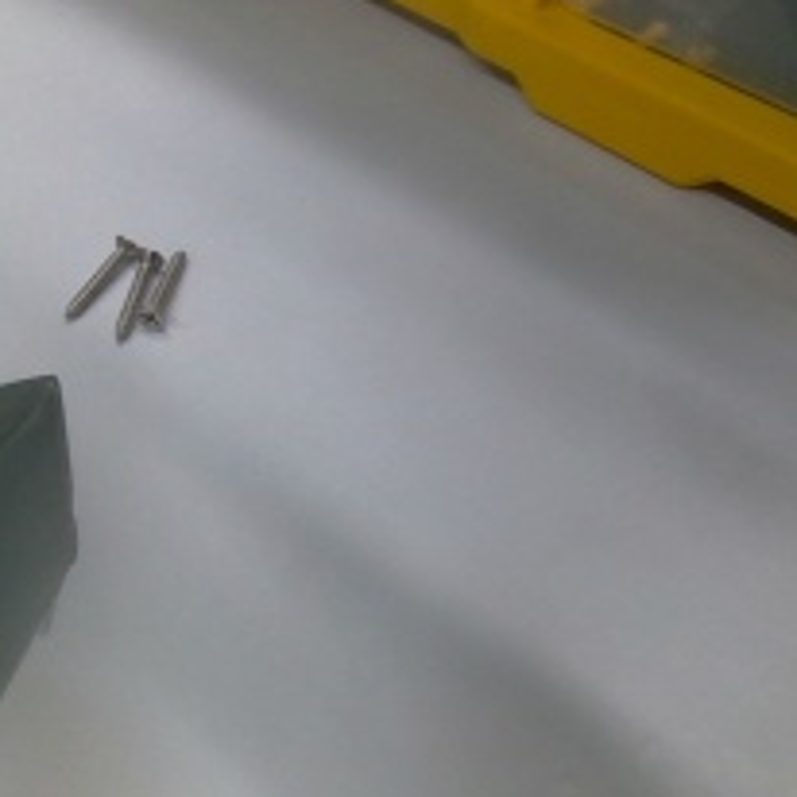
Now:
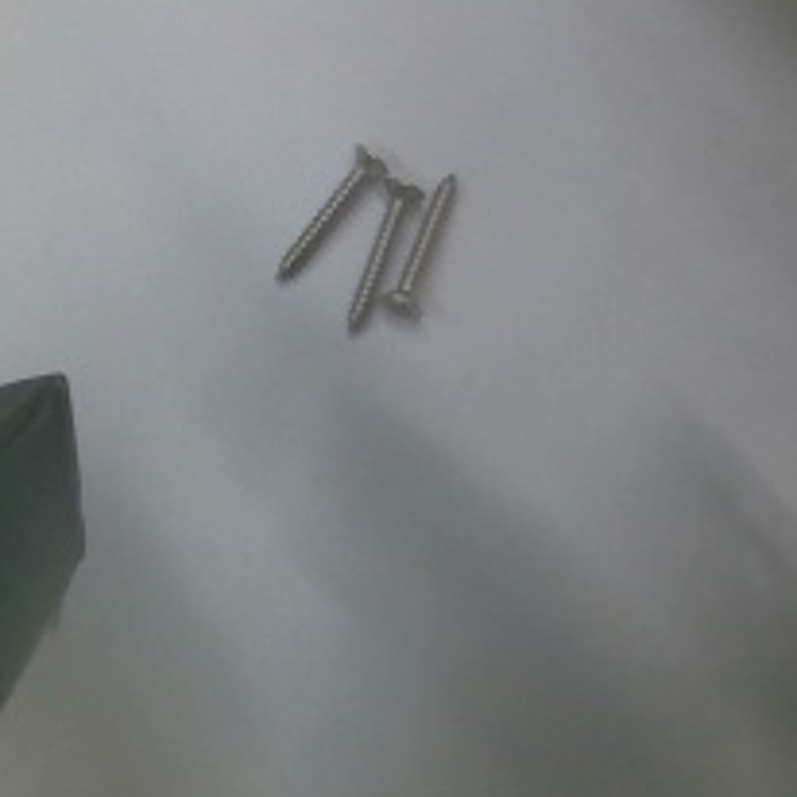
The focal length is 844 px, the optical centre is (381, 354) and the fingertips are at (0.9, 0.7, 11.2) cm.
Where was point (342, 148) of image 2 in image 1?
[106, 238]
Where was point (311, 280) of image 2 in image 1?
[89, 317]
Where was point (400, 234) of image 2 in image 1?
[148, 284]
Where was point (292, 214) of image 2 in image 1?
[73, 281]
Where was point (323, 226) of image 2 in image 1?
[95, 285]
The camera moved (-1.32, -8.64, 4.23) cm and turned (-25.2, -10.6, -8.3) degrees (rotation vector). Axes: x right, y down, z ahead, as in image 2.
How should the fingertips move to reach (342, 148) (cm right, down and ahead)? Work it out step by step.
Same point in image 1: (106, 238)
Lens distortion: small
With the camera's turn undone = (106, 238) rotated by (25.2, 10.6, 8.3) degrees = (290, -214)
Disparity in y = -214 - 148 = -362 px
Pixels from centre = -214 - 354 = -568 px
Depth = (focal length × move down - pixels from centre × move ahead) / disparity = (844 × (-8.64) - (-568) × 4.23) / (-362) = (-7292.16 - (-2402.64)) / (-362) = -4889.52 / (-362) = 13.5 cm
Right of the camera = (x - centre x) × depth / focal length = (342 - 381) × 13.5 / 844 = -0.6 cm
Down from the camera = (y - centre y) × depth / focal length = (148 - 354) × 13.5 / 844 = -3.3 cm
From the fingertips = (right, down, depth) - fingertips = (-0.6, -3.3, 13.5) - (0.9, 0.7, 11.2) = (-1.5, -4.0, 2.3) cm
If I closed now, would that point be between the fingertips? no
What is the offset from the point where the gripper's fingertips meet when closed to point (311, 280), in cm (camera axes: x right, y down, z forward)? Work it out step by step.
Same point in image 1: (89, 317)
Lens distortion: small
With the camera's turn undone = (89, 317) rotated by (25.2, 10.6, 8.3) degrees = (268, -114)
Disparity in y = -114 - 280 = -394 px
Pixels from centre = -114 - 354 = -468 px
Depth = (focal length × move down - pixels from centre × move ahead) / disparity = (844 × (-8.64) - (-468) × 4.23) / (-394) = (-7292.16 - (-1979.64)) / (-394) = -5312.52 / (-394) = 13.5 cm
Right of the camera = (x - centre x) × depth / focal length = (311 - 381) × 13.5 / 844 = -1.1 cm
Down from the camera = (y - centre y) × depth / focal length = (280 - 354) × 13.5 / 844 = -1.2 cm
From the fingertips = (right, down, depth) - fingertips = (-1.1, -1.2, 13.5) - (0.9, 0.7, 11.2) = (-2.0, -1.9, 2.3) cm
If I closed now, would that point be between the fingertips? no
